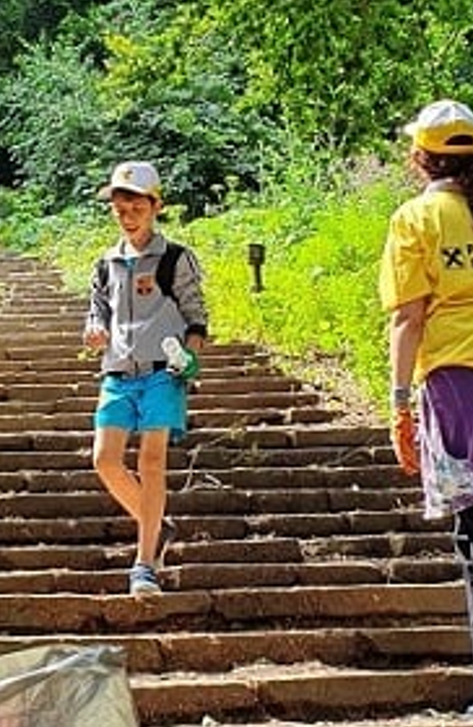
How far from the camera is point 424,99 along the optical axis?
11.0 m

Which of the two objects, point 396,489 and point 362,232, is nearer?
point 396,489

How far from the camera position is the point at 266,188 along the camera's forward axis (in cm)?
1944

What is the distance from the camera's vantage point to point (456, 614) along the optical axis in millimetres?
6881

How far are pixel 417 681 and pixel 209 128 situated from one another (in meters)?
15.7

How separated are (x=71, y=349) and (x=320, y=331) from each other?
6.05 ft

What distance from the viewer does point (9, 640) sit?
19.9 feet

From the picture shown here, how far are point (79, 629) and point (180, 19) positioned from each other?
590cm

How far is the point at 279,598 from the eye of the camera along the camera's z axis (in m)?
6.82

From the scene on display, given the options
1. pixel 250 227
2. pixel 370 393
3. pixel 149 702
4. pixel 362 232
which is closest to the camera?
pixel 149 702

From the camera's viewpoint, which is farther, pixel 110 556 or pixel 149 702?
pixel 110 556

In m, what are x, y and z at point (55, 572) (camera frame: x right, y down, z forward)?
(-0.75, 0.87, 7.06)

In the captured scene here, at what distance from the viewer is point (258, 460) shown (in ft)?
30.0

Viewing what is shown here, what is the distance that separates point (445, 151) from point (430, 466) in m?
0.96

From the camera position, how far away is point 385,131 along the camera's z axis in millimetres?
11340

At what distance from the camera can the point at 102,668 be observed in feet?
11.7

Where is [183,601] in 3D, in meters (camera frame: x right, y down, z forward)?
(-0.21, 0.94, 6.72)

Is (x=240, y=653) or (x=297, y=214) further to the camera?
(x=297, y=214)

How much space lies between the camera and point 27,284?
16934 mm

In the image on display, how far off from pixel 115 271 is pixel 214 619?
1.43 metres

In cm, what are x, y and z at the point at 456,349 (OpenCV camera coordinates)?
(66, -4, 518)

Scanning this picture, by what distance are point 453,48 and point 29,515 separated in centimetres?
479

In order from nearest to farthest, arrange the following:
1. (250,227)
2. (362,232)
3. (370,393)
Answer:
(370,393) → (362,232) → (250,227)
